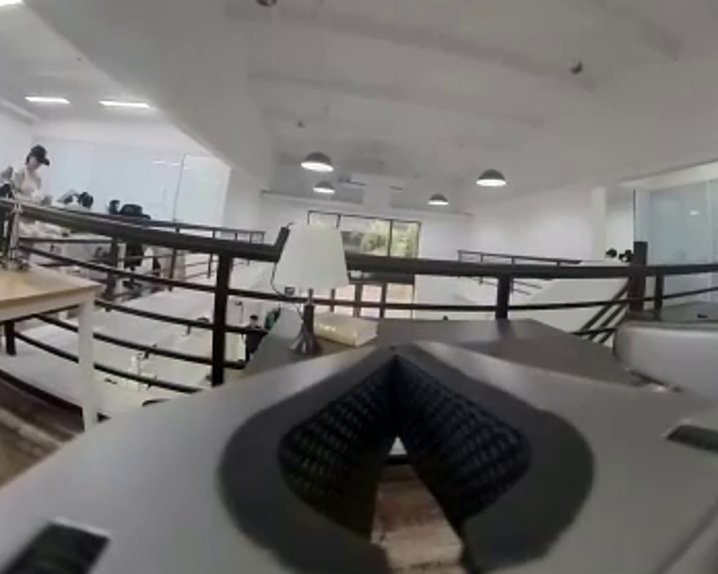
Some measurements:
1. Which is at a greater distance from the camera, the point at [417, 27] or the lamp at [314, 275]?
point at [417, 27]
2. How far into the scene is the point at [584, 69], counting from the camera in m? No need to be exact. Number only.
2.8
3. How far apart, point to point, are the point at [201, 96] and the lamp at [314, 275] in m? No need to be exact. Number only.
3.6
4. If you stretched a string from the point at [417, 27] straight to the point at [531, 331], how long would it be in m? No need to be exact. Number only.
3.4
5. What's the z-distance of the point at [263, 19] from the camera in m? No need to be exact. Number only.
2.7
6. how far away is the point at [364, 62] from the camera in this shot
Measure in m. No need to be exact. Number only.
3.5
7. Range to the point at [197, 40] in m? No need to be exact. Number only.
2.5
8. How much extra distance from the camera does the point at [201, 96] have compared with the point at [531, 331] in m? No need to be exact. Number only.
1.7
